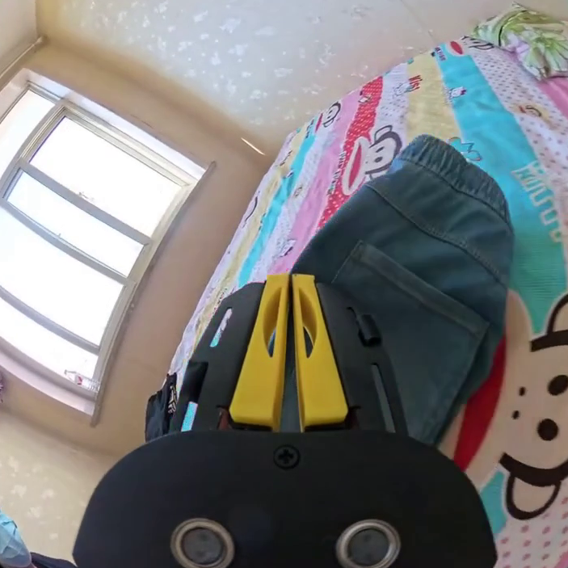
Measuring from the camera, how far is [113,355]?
3.552ft

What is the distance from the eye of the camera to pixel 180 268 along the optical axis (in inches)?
50.74

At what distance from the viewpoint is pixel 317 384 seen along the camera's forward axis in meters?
0.067

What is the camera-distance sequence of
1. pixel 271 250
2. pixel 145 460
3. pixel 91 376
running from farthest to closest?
pixel 91 376
pixel 271 250
pixel 145 460

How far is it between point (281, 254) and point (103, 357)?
1.344 m

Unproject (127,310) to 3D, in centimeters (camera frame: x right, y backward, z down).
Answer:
(-93.1, -113.9, 15.9)

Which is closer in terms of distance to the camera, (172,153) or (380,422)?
(380,422)

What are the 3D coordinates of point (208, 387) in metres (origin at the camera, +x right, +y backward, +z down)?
(-0.024, -0.065, 0.033)

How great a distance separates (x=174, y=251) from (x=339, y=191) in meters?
1.116

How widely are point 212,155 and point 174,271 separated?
82.8 centimetres

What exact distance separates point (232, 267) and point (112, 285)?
101.6 centimetres

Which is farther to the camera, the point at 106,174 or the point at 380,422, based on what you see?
the point at 106,174

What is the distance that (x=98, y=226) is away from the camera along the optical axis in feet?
3.807

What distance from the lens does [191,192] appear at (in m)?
1.290

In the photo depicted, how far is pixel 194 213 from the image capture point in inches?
51.87

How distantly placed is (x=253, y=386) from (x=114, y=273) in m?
1.570

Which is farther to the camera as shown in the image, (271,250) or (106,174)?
(106,174)

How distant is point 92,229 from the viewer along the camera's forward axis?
113.7 cm

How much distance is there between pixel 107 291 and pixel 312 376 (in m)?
1.617

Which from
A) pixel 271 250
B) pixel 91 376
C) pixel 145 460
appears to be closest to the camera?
pixel 145 460

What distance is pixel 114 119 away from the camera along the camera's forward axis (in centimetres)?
100.7

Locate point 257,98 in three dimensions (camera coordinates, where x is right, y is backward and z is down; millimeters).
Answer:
(-148, -990, -1022)

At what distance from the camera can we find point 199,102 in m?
1.107
